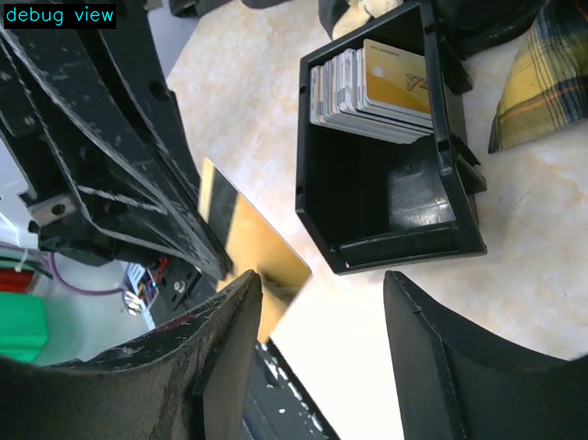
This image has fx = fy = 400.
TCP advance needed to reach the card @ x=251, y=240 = 0.8 centimetres
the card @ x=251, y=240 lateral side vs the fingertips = left
